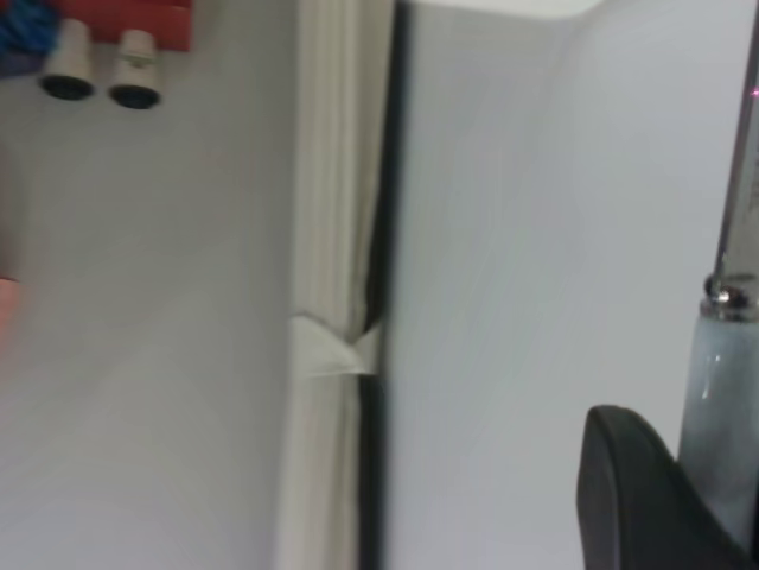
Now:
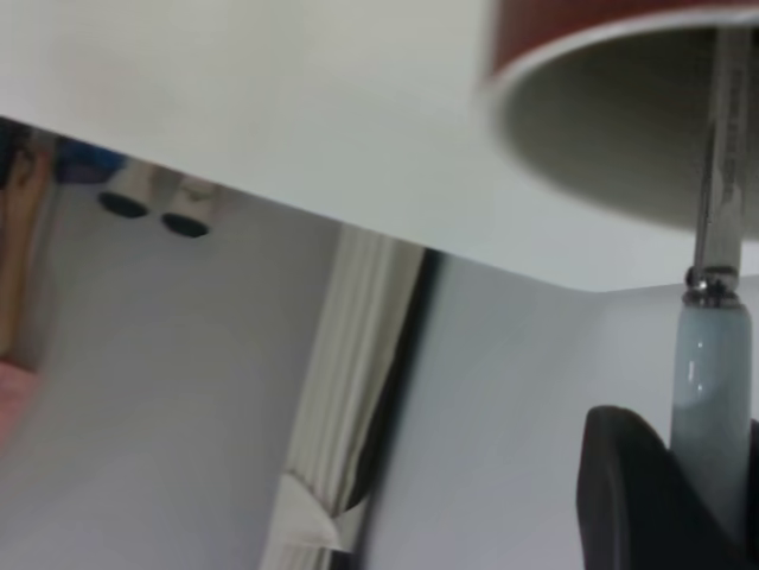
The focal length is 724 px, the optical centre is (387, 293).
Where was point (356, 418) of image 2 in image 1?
[352, 247]
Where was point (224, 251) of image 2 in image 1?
[181, 118]
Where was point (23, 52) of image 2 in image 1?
out of view
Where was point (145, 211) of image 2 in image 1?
[90, 90]
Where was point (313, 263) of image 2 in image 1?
[274, 114]
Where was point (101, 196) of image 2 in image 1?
[42, 82]
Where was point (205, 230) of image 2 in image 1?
[157, 98]
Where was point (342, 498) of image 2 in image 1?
[355, 324]
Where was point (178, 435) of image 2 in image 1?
[182, 308]
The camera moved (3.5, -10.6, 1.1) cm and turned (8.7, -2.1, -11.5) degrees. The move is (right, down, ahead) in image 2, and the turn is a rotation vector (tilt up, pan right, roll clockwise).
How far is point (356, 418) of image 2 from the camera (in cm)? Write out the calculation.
Same point in image 1: (352, 247)
Lens distortion: small
With the camera's turn undone = (352, 247) rotated by (-8.7, 2.1, 11.5) degrees = (377, 353)
Disparity in y = 353 - 418 = -65 px
Pixels from centre = 353 - 293 = 60 px
Depth = (focal length × move down - pixels from centre × move ahead) / disparity = (724 × (-10.6) - 60 × 1.1) / (-65) = (-7674.4 - 66) / (-65) = -7740.4 / (-65) = 119.1 cm
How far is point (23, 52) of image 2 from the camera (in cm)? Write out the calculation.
Same point in image 1: out of view, so can't triangulate
Estimated depth ≈ 47.0 cm
